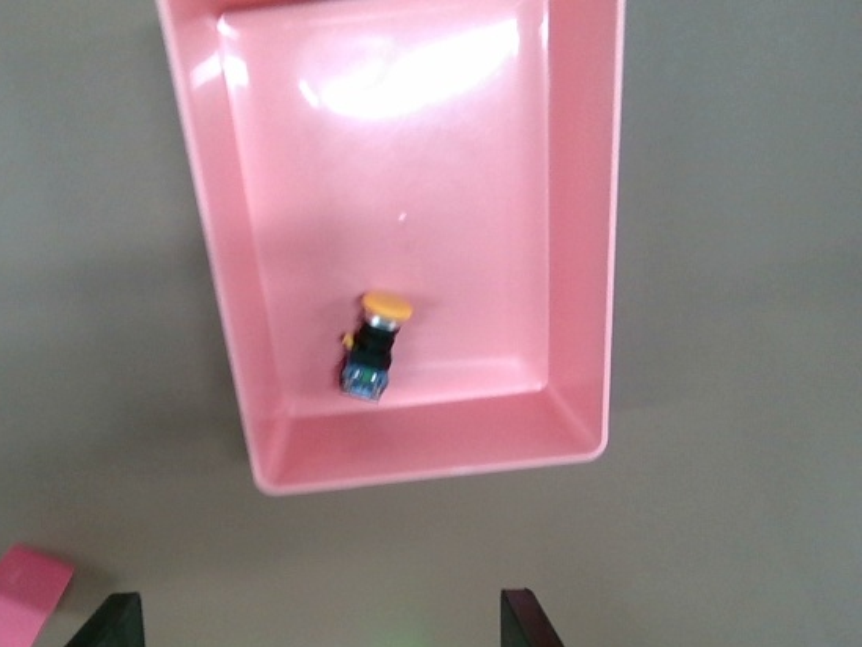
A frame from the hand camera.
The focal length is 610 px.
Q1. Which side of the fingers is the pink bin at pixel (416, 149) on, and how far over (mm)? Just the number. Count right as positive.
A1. +52

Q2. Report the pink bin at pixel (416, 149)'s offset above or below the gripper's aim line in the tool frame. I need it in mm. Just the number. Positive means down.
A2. -191

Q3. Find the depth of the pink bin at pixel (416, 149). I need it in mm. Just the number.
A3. 431

